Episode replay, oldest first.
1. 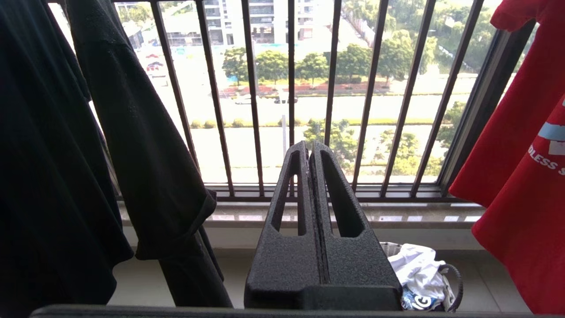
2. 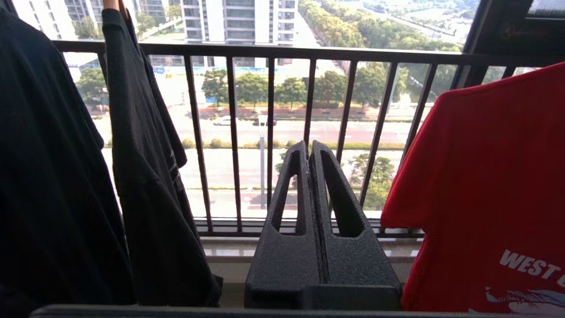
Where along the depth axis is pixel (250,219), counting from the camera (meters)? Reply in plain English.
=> About 1.41 metres.
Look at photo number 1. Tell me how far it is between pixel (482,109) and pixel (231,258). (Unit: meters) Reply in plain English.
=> I'd say 1.21 metres.
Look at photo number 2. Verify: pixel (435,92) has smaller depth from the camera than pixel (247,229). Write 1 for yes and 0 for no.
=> 1
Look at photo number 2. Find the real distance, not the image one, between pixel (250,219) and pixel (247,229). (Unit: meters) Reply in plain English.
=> About 0.07 metres apart.
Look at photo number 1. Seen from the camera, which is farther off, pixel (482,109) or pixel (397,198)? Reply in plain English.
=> Pixel (397,198) sits farther back.
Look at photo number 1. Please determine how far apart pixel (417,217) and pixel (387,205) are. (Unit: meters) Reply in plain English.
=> About 0.12 metres, straight-line.
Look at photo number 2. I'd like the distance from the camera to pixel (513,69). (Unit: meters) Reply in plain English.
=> Roughly 0.96 metres from the viewpoint.
